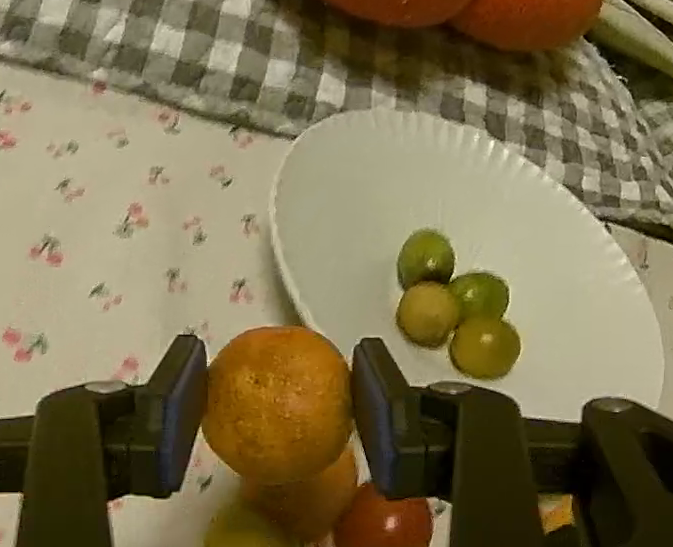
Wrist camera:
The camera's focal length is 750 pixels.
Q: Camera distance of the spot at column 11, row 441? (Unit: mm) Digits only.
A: 97
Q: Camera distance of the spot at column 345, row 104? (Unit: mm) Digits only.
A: 396
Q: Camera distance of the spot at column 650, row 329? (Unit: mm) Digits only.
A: 364
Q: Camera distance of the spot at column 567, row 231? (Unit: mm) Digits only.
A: 403
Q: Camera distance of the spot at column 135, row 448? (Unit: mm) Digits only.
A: 106
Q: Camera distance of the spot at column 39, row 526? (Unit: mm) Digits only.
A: 70
